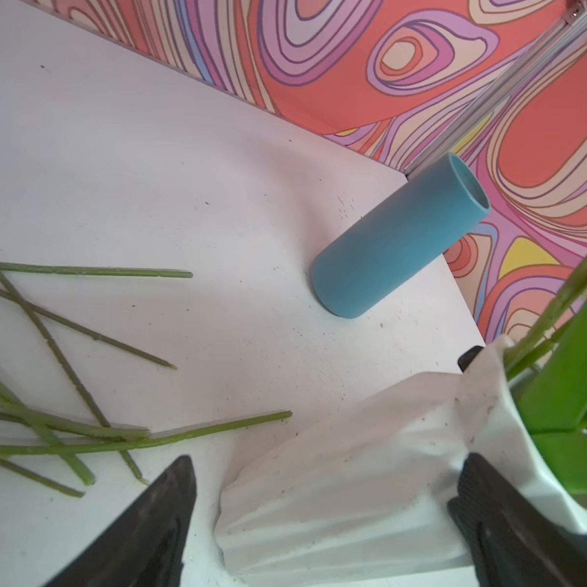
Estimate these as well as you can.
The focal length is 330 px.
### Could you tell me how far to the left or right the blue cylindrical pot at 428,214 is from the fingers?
Right: 10.1 centimeters.

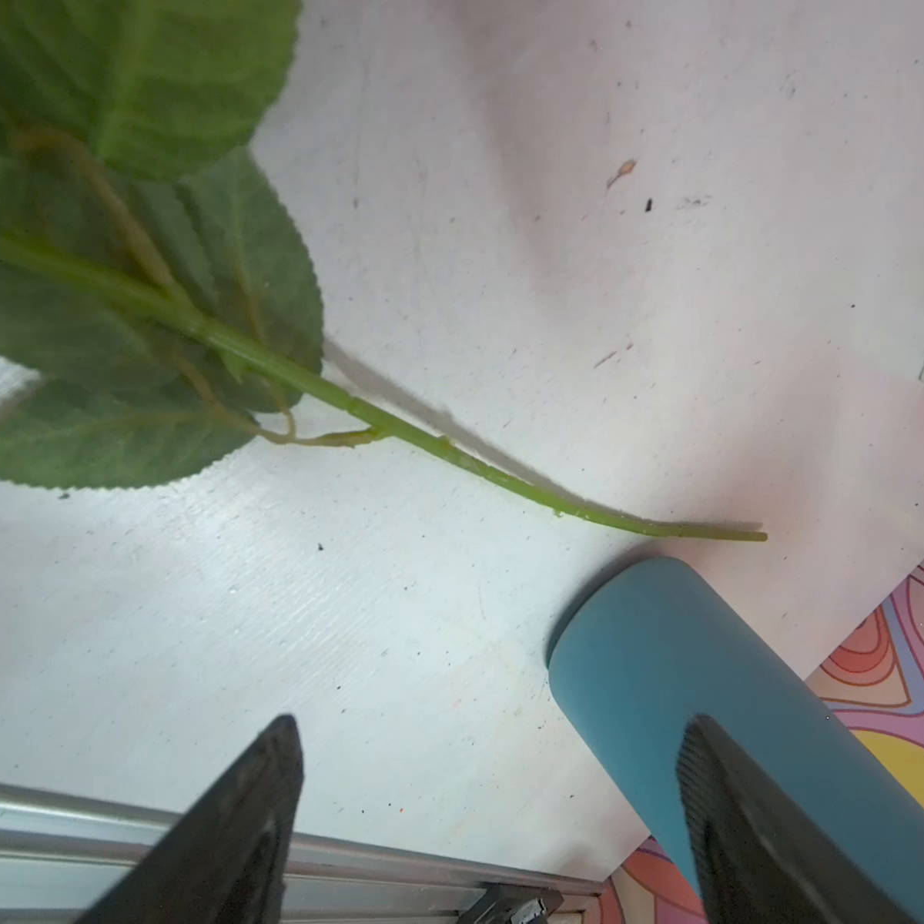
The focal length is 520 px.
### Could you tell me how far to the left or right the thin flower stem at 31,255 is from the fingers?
Left: 7.2 centimeters.

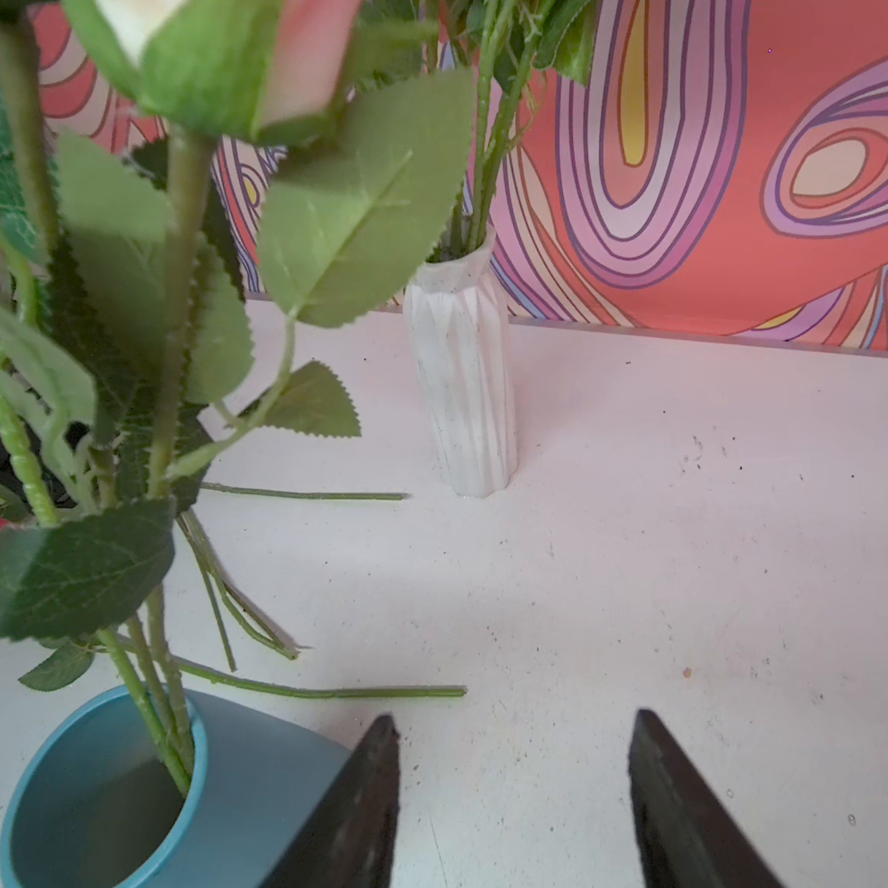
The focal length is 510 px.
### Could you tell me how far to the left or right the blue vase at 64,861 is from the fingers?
Left: 17.2 centimeters.

